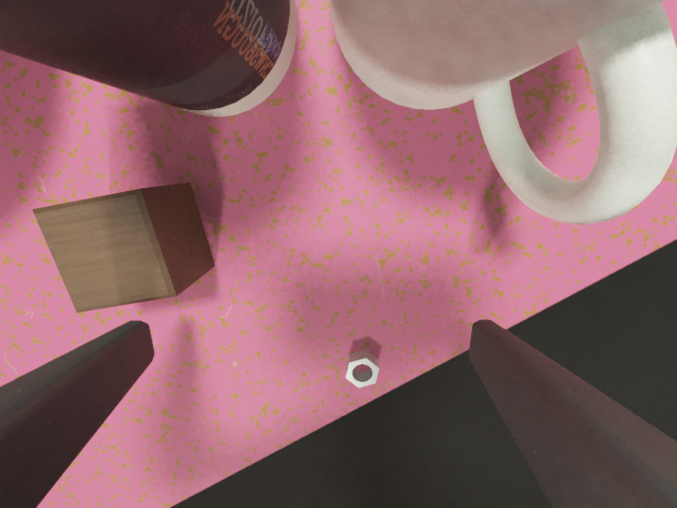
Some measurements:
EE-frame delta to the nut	Right 0.8 in; down 1.3 in; forward 1.0 in
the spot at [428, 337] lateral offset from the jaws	Right 1.9 in
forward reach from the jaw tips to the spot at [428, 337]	1.1 in
